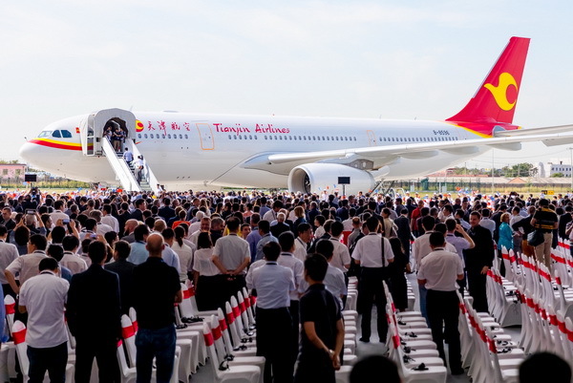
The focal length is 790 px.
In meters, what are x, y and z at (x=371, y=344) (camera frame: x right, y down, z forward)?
(1.01, 1.80, 9.32)

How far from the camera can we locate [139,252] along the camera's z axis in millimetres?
8555

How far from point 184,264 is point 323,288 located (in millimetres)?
4537

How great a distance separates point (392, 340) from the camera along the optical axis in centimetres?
649

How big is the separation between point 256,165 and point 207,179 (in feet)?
6.17

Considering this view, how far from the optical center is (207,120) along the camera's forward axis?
28.0 m

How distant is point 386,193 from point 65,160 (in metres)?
14.0

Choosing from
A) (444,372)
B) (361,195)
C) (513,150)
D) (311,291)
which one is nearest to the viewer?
(311,291)

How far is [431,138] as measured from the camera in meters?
34.2

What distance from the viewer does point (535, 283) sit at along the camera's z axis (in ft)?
33.1

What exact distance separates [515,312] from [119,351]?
5.67 m

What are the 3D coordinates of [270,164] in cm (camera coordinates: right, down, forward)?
(-59, -100, 2956)

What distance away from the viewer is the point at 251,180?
2994cm

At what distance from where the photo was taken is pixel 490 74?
3706cm

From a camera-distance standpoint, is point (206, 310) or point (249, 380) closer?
point (249, 380)

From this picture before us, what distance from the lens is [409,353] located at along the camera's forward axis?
7.19 metres

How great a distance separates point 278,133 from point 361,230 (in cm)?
1885

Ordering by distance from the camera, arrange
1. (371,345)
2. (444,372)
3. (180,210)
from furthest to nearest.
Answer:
(180,210), (371,345), (444,372)

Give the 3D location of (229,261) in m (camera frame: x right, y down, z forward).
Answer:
(-0.65, 0.80, 9.05)

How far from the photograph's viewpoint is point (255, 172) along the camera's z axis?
29500 millimetres

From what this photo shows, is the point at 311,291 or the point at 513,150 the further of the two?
the point at 513,150

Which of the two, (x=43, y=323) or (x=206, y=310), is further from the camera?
(x=206, y=310)

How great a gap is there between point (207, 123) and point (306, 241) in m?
18.8
